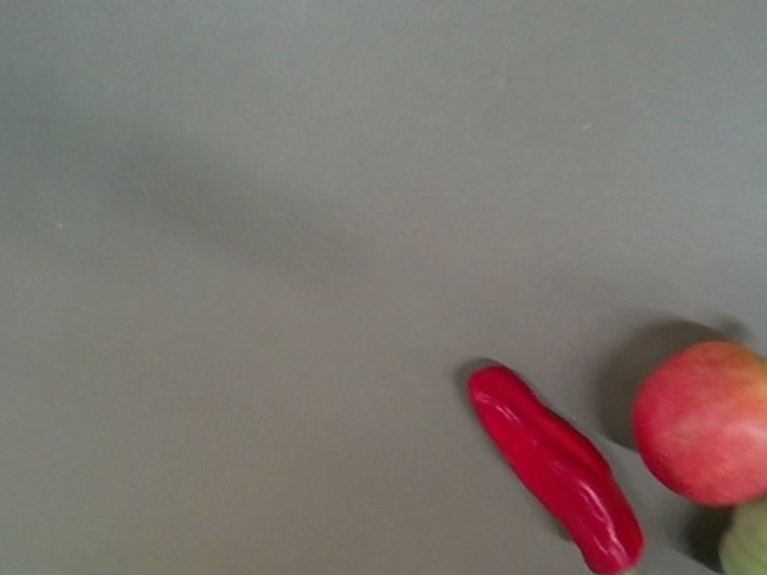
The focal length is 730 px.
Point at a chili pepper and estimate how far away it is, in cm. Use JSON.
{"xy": [551, 455], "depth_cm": 37.8}
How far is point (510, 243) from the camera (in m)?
0.37
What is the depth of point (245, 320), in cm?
40.4
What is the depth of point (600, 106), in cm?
34.6
